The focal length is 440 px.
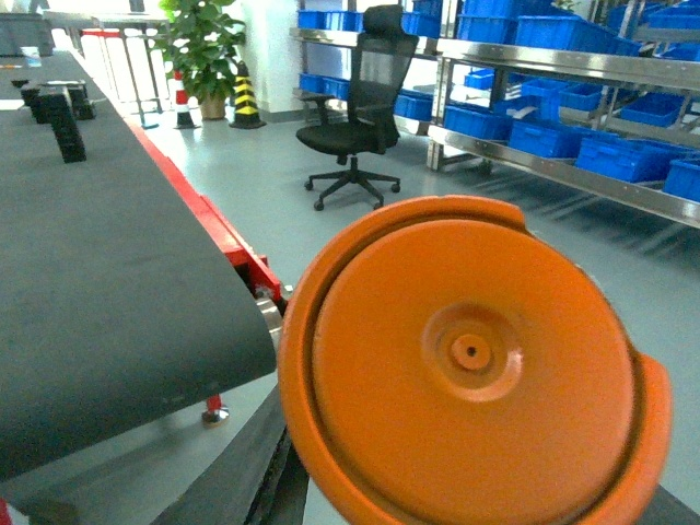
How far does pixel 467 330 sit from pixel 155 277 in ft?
1.768

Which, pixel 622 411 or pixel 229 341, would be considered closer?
pixel 622 411

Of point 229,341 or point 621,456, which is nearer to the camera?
point 621,456

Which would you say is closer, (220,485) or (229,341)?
(220,485)

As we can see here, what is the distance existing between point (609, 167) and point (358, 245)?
8.691 feet

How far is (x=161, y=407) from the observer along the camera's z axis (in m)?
0.430

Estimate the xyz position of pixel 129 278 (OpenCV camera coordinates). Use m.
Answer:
(-0.278, 0.007, 0.533)

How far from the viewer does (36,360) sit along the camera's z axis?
1.336 ft

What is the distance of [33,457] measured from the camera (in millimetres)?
382

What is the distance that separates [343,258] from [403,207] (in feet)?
0.044

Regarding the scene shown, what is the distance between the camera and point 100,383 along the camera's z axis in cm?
40.3

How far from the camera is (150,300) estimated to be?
496mm

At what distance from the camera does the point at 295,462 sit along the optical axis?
0.073 meters

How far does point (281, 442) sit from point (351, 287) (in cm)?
2.7

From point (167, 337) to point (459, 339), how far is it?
1.432 ft

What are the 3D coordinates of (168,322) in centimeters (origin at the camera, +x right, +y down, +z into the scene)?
(-20.1, 5.2, 46.6)

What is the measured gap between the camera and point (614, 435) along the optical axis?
0.218ft

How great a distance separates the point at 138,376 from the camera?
416mm

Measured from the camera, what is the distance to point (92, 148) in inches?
39.00

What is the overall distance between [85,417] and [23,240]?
1.181 ft

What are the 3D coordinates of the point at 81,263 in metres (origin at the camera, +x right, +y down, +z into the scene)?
(-0.356, -0.013, 0.562)
